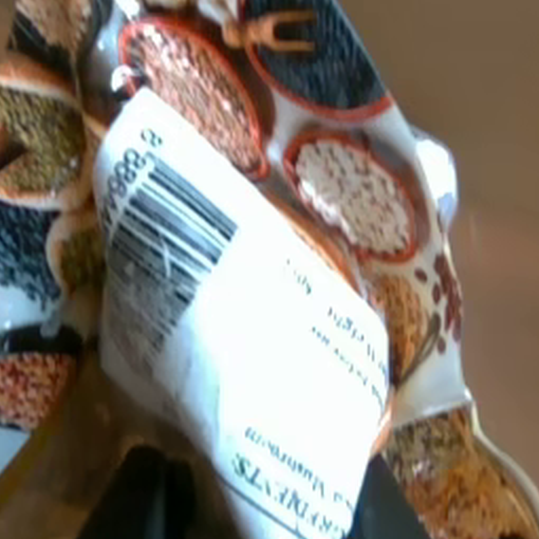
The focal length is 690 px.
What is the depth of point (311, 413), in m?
0.09
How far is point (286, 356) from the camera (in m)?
0.09
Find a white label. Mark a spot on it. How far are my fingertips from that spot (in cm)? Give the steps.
Where the fingertips would meet: pixel (241, 486), depth ≈ 9.5 cm
White label: pixel (242, 343), depth ≈ 8.5 cm
Ahead = object depth − fingertip depth = 8.5 − 9.5 = -1.0 cm
Right of the fingertips ≈ 0.0 cm
Down from the fingertips ≈ -2.1 cm
Straight-line distance = √(ahead² + right² + down²) = √((-1.0)² + 0.0² + (-2.1)²) = 2.3 cm
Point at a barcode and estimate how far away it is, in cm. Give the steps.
Location: (172, 237)
Edge pixels: (114, 231), (197, 285)
Size in pixels = √((197 − 114)² + (285 − 231)²) = 99 px
True size ≈ 1.3 cm
Depth = focal length × true size / size in pixels = 690 × 1.3 / 99 = 9.1 cm
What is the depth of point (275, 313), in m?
0.09
